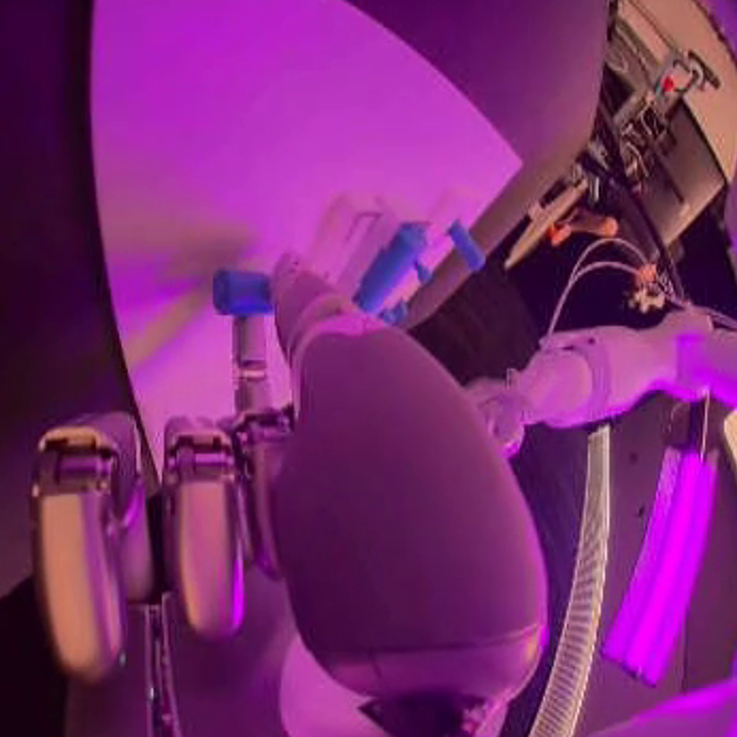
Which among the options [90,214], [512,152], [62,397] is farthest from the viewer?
[512,152]

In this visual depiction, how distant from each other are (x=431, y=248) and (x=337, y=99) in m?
0.209

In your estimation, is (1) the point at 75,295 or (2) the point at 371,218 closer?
(1) the point at 75,295

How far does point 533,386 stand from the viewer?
0.388m

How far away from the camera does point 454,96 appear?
13.4cm

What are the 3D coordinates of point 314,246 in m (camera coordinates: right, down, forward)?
(-0.029, -0.056, 0.156)

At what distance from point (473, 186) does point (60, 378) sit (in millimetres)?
325

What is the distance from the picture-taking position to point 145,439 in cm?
17.0

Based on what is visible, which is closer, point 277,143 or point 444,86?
point 277,143

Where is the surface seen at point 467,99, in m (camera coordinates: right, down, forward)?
(0.065, -0.127, 0.142)

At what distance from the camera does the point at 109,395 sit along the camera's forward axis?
110 millimetres

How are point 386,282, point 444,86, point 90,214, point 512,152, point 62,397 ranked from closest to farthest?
point 90,214 → point 62,397 → point 444,86 → point 386,282 → point 512,152

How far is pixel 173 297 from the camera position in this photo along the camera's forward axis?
10.3 cm

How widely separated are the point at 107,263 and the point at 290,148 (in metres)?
0.074

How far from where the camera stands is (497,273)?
1.876 metres

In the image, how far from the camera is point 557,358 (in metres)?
0.383

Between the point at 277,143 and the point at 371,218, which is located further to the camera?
the point at 371,218

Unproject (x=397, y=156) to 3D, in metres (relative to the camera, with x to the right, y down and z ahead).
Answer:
(0.019, -0.093, 0.145)

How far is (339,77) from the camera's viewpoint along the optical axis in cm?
8.4

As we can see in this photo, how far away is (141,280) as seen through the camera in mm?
82

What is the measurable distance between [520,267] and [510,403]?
6.480ft

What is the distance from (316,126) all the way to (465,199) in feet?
0.693

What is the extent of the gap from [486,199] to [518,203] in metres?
0.232
